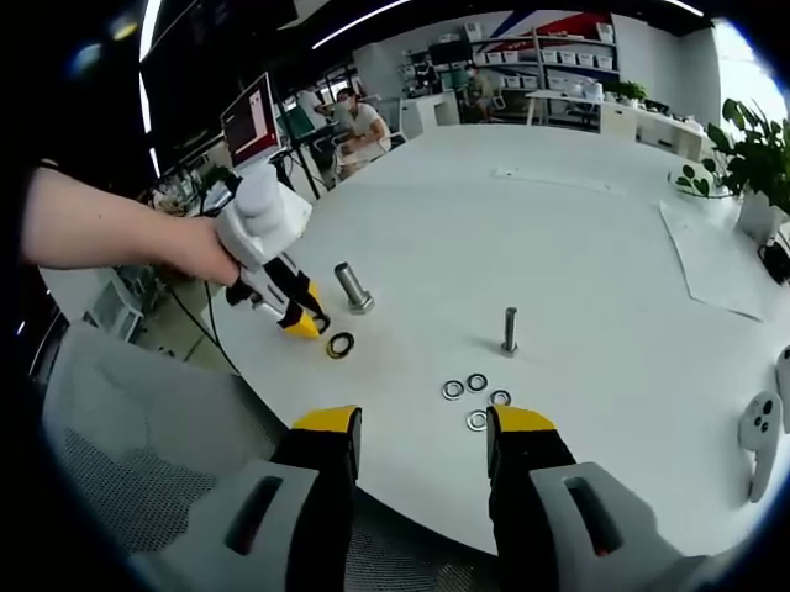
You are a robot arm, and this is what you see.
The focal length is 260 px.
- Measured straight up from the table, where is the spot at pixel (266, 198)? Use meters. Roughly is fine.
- 0.19m
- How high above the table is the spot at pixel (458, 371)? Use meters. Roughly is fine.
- 0.00m
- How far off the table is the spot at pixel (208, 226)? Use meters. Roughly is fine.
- 0.19m
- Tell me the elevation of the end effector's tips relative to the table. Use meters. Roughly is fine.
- 0.10m
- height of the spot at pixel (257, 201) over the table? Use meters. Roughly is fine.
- 0.19m
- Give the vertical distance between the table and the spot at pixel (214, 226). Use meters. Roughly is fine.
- 0.18m
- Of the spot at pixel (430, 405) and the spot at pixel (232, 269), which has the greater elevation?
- the spot at pixel (232, 269)
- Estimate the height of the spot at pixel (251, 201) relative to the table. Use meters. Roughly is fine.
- 0.19m
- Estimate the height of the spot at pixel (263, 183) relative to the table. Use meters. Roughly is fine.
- 0.20m
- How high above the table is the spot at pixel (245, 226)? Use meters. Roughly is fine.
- 0.17m
